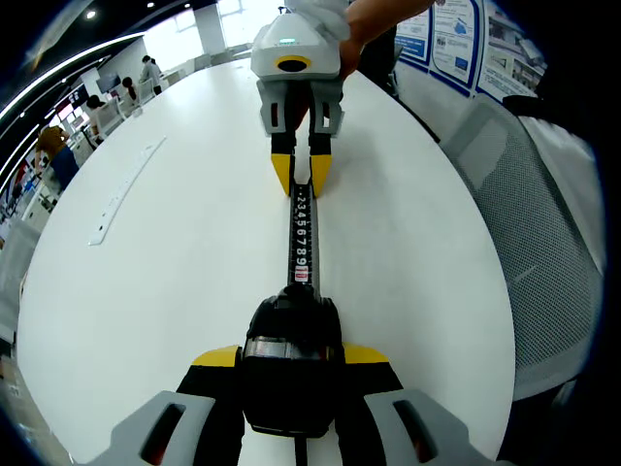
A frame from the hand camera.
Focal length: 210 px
The depth at pixel (333, 245) is 0.193 m.
The black tape measure case at pixel (292, 360) lies at roughly 0.079 m from the camera.
Seen from the camera, of pixel (171, 155) and the blade at pixel (302, 240) the further one is pixel (171, 155).
